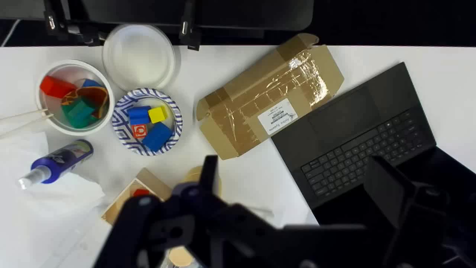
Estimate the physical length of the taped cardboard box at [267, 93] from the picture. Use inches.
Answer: ~12.1 inches.
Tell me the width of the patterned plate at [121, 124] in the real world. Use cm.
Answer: ~14.4 centimeters.
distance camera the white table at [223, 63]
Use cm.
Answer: ~59.3 centimeters.
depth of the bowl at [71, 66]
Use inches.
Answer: ~21.3 inches.
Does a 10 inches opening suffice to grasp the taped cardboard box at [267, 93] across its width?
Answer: Yep.
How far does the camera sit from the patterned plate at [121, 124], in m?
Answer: ~0.585 meters.
